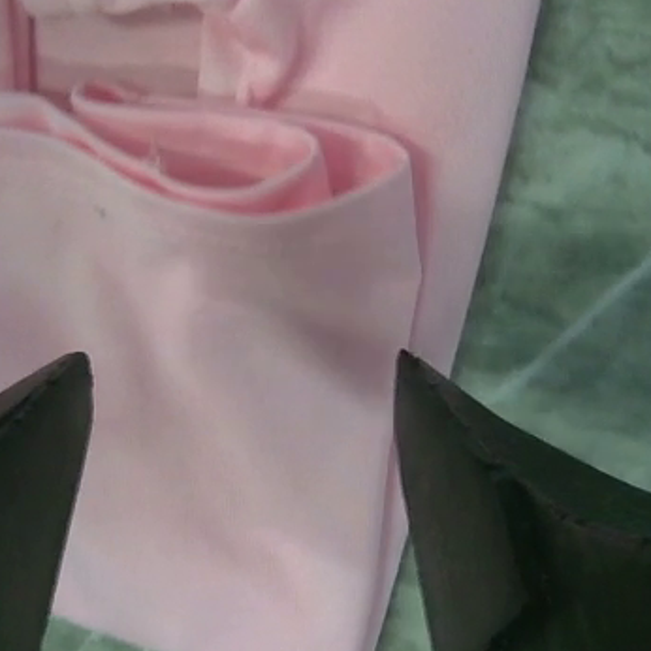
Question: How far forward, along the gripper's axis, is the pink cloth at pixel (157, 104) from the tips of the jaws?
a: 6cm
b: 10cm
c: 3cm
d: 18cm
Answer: a

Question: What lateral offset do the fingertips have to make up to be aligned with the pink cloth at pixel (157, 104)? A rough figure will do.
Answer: 2cm left

